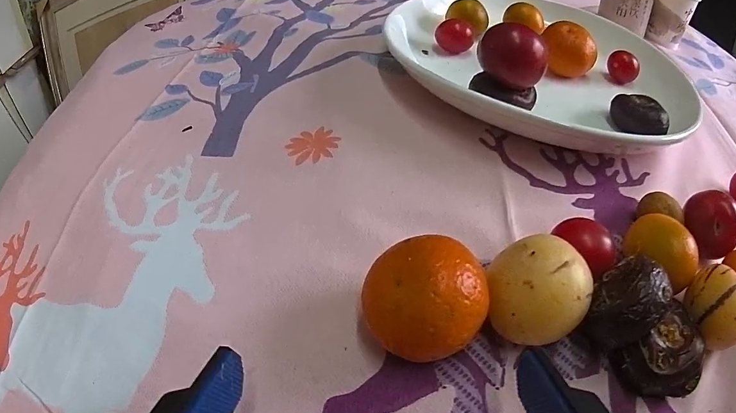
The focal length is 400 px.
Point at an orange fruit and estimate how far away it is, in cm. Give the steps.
Location: (425, 287)
Edges: (371, 334), (479, 262)
Span in pixels = √((479 - 371)² + (334 - 262)²) = 130 px
True span ≈ 4.4 cm
Depth = focal length · true span / span in pixels = 400 · 4.4 / 130 = 13.5 cm
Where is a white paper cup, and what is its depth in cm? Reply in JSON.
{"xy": [674, 4], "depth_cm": 29.6}
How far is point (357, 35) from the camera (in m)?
0.319
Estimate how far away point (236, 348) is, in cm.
14.9
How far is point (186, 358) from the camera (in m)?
0.145
